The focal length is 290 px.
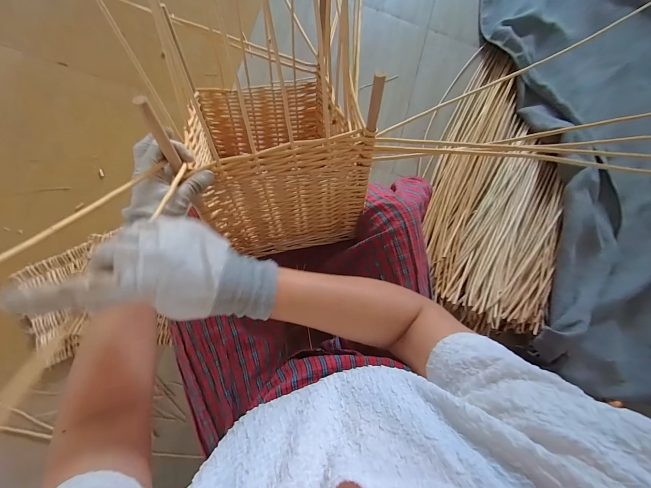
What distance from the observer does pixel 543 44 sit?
3.394 feet

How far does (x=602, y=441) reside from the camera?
177mm

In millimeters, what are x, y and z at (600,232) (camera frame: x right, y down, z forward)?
(862, -36, 912)

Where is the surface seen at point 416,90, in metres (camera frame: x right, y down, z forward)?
(0.325, -0.551, 1.043)

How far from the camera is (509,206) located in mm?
969

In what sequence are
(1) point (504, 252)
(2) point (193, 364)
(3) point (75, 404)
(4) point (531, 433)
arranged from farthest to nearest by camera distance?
(1) point (504, 252), (2) point (193, 364), (3) point (75, 404), (4) point (531, 433)

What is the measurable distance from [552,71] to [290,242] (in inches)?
43.61

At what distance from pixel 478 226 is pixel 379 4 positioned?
2.928 ft

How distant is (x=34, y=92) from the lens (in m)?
0.864

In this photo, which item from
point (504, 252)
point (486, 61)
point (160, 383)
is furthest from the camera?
point (486, 61)

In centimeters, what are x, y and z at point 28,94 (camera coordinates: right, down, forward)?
(-87.9, -44.1, 86.0)

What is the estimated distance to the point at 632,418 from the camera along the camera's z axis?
0.180 meters

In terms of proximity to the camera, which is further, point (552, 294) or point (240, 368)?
point (552, 294)

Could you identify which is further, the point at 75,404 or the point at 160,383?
the point at 160,383

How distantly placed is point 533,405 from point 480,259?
79.9 centimetres

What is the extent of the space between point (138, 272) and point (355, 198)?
1.312 feet

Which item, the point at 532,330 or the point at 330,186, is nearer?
the point at 330,186

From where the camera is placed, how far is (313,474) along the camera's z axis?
0.690ft

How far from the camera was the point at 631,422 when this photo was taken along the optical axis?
0.584ft

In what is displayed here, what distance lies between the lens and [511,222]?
953mm

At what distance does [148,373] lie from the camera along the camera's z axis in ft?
1.107

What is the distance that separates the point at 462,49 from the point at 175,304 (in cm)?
130.1

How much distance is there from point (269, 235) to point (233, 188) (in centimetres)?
14.2
